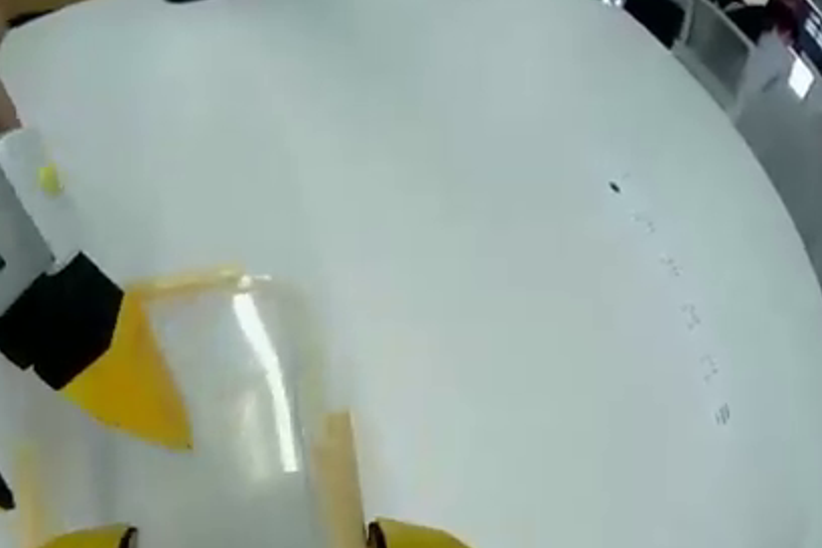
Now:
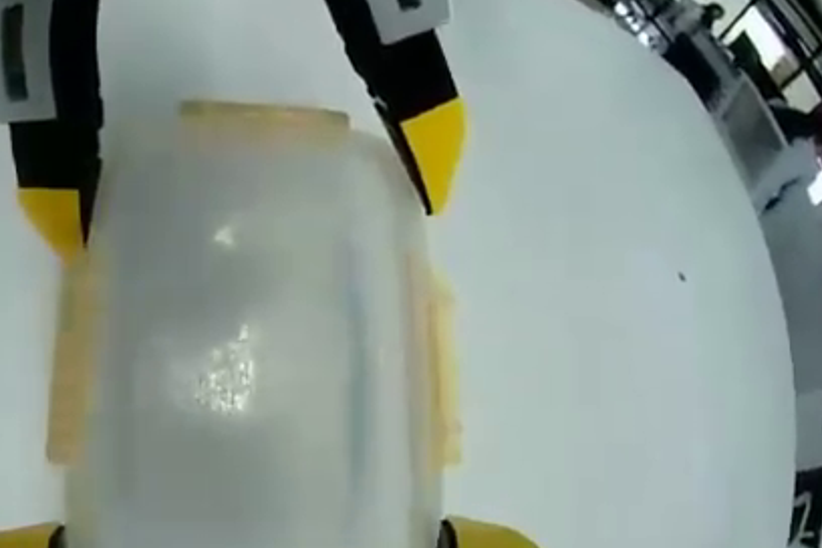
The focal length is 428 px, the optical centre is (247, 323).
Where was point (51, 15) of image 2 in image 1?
moved
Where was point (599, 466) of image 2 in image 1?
[514, 401]
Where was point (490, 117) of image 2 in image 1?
[341, 102]
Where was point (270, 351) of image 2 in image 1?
hidden
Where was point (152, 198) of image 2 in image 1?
hidden
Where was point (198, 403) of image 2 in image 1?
hidden
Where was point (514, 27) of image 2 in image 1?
[387, 12]
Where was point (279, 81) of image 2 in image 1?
[142, 133]
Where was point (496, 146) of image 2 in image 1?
[345, 124]
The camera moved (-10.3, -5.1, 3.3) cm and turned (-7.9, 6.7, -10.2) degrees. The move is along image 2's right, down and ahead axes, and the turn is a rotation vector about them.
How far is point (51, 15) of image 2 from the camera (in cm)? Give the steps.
Match in image 1: it moved, so can't triangulate
Depth by eye ~ 7.8 cm
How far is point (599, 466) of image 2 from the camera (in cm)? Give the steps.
Match in image 1: (514, 401)
Lens distortion: too large to triangulate
Depth by eye ~ 18.6 cm
